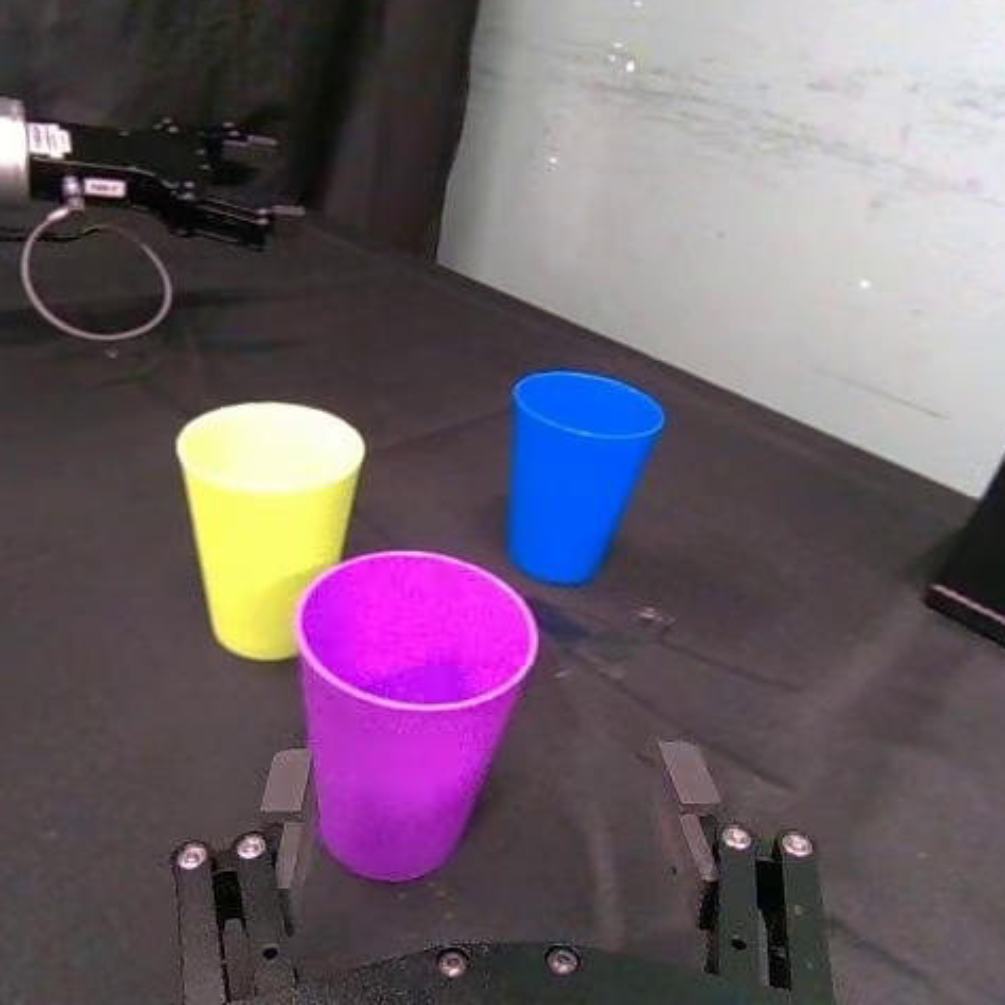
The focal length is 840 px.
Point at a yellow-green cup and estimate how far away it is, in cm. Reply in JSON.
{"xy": [270, 469], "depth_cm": 32.1}
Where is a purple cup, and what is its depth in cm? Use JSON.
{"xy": [416, 643], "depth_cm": 25.8}
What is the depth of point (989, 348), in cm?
69.6
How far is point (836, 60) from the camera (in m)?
0.729
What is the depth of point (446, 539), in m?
0.400
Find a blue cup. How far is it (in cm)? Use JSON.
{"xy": [609, 416], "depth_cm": 38.3}
